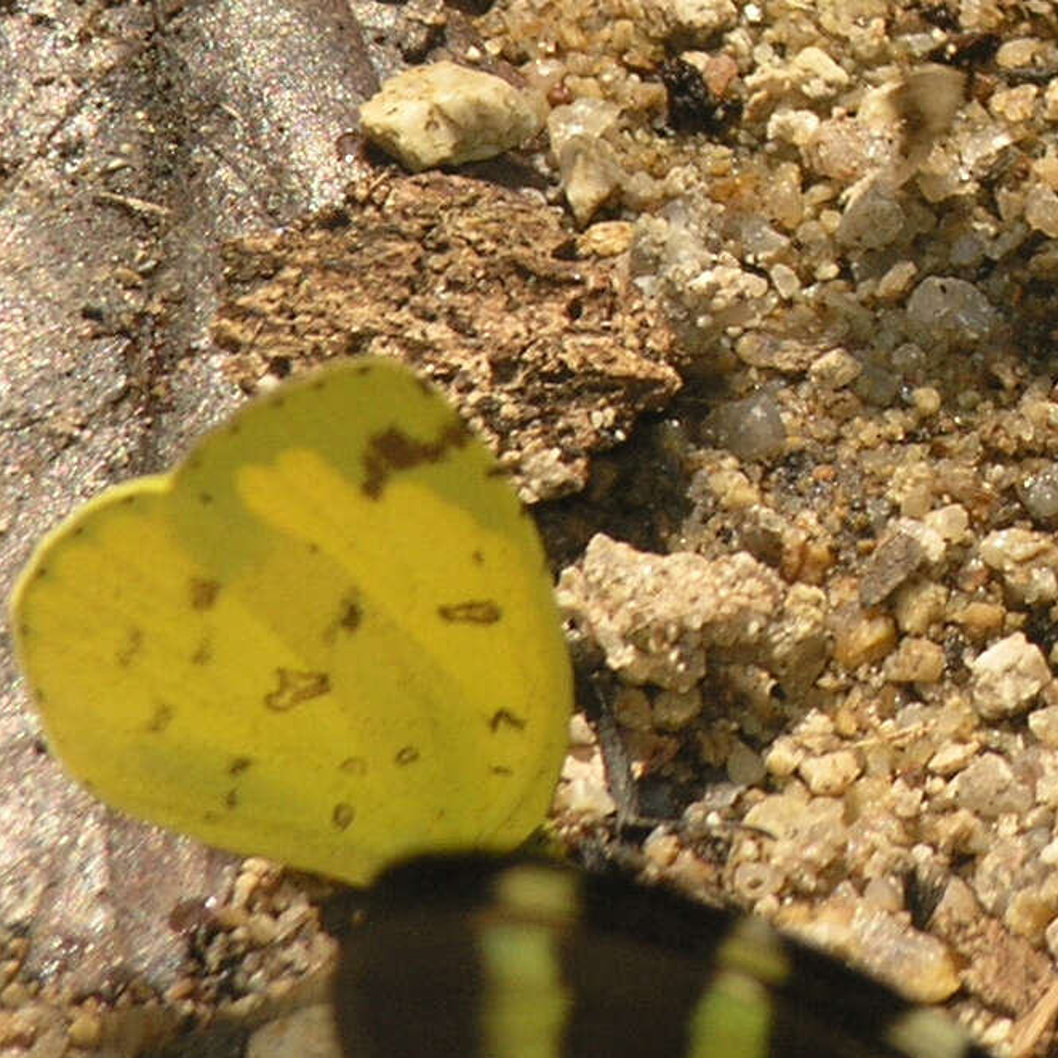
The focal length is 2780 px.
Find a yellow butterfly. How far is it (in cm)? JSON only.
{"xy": [311, 633], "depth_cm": 11.2}
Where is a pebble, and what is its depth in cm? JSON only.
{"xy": [448, 116], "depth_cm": 14.2}
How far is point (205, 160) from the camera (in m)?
0.144
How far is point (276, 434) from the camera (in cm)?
10.6
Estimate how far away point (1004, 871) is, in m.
0.126
